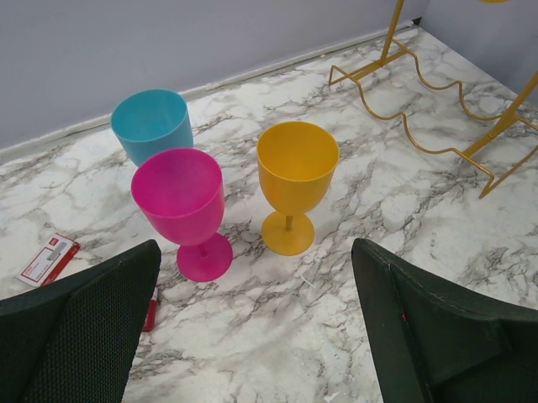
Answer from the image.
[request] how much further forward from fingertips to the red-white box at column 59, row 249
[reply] Around 151 mm.
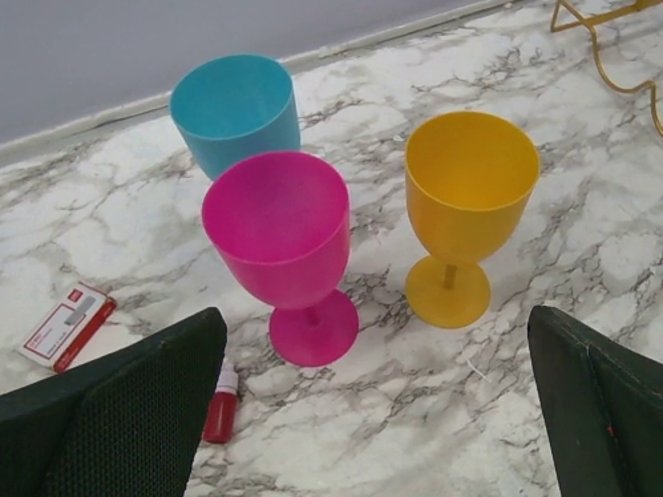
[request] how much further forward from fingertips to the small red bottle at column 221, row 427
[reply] Around 65 mm.
